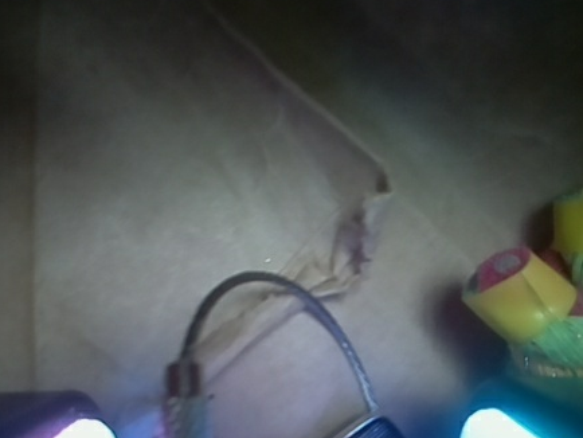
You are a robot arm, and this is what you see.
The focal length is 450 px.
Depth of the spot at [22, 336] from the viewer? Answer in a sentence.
The depth is 2.5 inches.
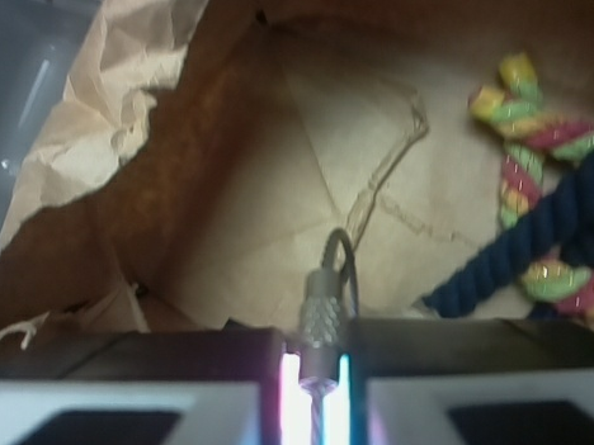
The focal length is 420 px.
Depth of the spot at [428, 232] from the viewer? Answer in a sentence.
The depth is 7.5 inches.
